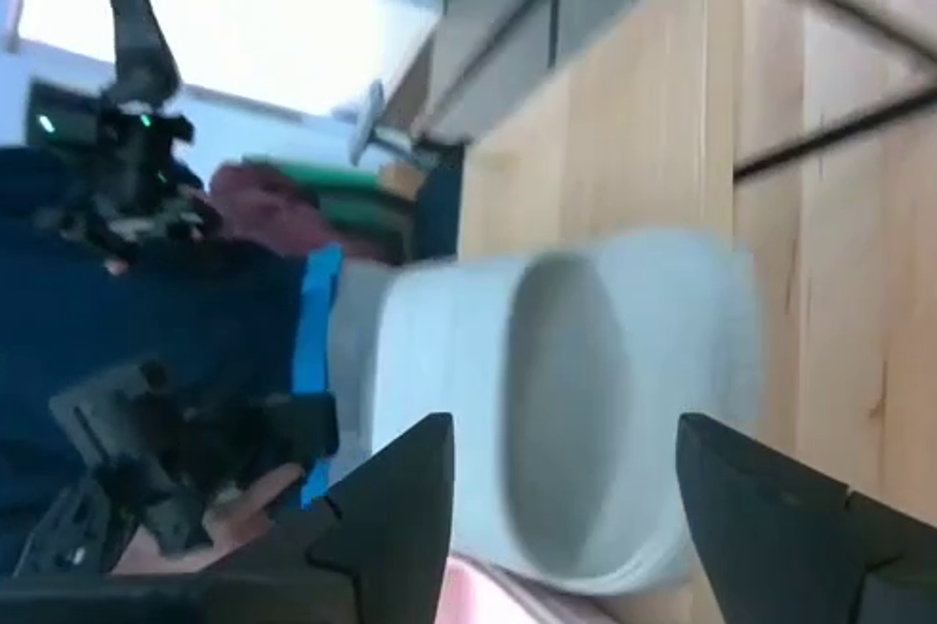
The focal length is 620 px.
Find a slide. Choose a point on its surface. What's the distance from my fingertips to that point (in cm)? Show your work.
Where the fingertips would meet: pixel (582, 437), depth ≈ 10.9 cm
Slide: pixel (571, 422), depth ≈ 17.9 cm
Forward = object depth - fingertip depth = 17.9 - 10.9 = 7.0 cm
Right of the fingertips ≈ 0.4 cm
Down from the fingertips ≈ 0.8 cm
Distance = √(forward² + right² + down²) = √(7.0² + 0.4² + 0.8²) = 7.1 cm
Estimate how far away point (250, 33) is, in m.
3.488
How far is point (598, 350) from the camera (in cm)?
18.2
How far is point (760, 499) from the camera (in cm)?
7.8
